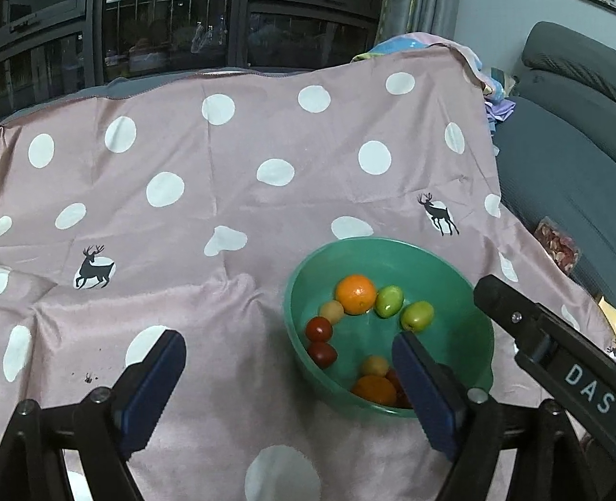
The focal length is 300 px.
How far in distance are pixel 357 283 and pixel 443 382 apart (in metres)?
0.246

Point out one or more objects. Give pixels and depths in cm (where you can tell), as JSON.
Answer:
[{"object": "grey sofa", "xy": [590, 143]}, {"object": "green bowl", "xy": [460, 273]}, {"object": "pink polka-dot cloth", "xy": [195, 210], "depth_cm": 44.2}]

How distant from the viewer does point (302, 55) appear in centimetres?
125.4

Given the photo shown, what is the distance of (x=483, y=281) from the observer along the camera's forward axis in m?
0.134

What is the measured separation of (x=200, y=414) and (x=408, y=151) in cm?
55.7

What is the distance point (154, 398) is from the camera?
74 millimetres

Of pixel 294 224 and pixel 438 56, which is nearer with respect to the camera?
pixel 294 224

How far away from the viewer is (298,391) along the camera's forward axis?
9.25 inches

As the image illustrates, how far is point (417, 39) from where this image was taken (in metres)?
0.588

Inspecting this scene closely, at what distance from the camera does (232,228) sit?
1.353 ft

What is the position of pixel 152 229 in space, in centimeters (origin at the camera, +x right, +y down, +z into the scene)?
(-23.6, -3.3, 40.4)

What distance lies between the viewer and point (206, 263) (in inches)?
13.52

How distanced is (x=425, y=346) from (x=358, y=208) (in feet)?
0.914

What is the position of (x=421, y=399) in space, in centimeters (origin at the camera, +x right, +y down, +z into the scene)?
(3.7, 4.7, 8.1)

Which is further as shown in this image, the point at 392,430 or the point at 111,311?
the point at 111,311

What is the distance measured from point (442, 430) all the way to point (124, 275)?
0.384 meters

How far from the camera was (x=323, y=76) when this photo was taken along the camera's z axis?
1.855 ft

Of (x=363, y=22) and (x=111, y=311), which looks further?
(x=363, y=22)
